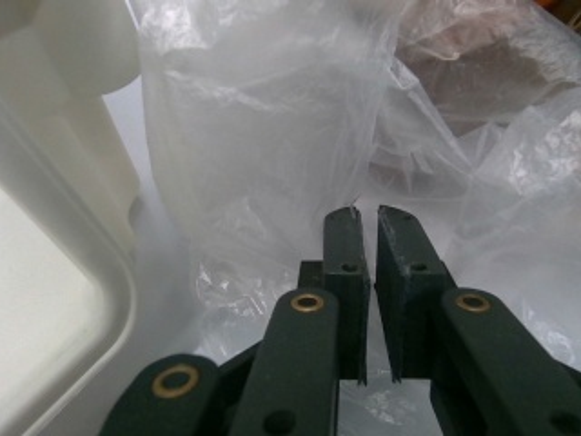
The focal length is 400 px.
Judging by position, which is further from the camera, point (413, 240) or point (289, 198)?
point (289, 198)

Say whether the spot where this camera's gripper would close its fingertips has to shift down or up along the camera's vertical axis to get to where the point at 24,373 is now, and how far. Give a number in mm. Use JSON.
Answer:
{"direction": "down", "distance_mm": 31}

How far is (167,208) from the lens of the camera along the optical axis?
104 mm

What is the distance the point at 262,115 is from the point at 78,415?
9.0 centimetres

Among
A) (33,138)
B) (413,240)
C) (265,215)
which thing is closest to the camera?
(33,138)

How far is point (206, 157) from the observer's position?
0.124 m

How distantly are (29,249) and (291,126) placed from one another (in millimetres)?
84

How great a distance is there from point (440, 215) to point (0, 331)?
12.2cm

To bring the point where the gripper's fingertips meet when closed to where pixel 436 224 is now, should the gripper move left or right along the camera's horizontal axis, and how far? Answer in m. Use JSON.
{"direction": "right", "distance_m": 0.022}

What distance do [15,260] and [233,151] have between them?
0.069m

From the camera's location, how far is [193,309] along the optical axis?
0.301 feet

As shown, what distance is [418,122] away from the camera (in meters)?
0.116

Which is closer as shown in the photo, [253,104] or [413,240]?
[413,240]

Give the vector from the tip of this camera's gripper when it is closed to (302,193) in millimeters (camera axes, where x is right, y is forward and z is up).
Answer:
(-17, 1, 14)

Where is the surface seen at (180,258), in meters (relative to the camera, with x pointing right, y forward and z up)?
(-0.026, 0.097, -0.010)

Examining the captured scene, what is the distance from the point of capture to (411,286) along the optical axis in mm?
73

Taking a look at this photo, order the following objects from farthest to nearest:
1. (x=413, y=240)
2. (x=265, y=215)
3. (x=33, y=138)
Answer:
(x=265, y=215)
(x=413, y=240)
(x=33, y=138)

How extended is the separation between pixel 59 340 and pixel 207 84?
0.264 ft

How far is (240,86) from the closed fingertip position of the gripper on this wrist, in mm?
59

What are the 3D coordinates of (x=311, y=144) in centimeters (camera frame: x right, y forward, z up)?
(0.7, 12.2, 2.3)

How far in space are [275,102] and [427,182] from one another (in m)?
0.052

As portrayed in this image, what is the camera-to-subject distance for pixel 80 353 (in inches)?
3.93

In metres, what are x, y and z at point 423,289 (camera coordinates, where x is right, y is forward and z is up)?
(0.026, 0.073, -0.014)

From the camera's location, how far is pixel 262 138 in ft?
0.393

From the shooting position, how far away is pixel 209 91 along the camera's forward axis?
0.397 ft

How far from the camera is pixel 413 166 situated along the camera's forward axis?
0.117m
